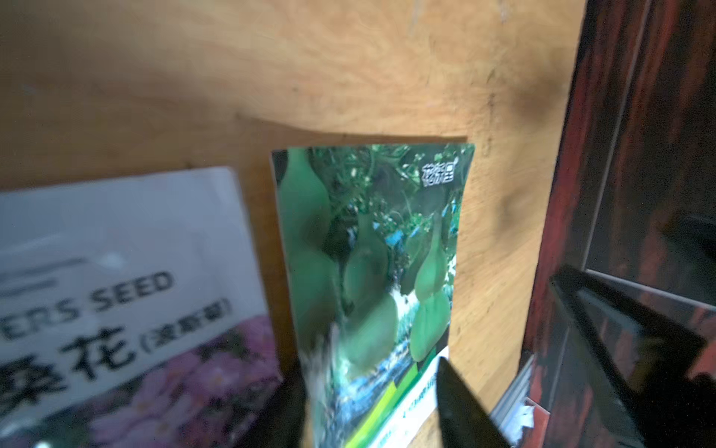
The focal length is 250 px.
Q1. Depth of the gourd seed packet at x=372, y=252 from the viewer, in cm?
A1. I'd say 10.1 cm.

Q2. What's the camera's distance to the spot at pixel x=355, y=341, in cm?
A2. Somewhere near 10.5 cm.

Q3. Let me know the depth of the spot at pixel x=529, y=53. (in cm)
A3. 15.6 cm from the camera.

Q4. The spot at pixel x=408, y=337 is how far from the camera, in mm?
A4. It's 133 mm away.

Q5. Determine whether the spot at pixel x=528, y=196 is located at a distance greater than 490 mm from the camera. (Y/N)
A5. N

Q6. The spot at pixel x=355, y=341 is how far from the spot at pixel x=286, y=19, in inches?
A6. 4.1 in

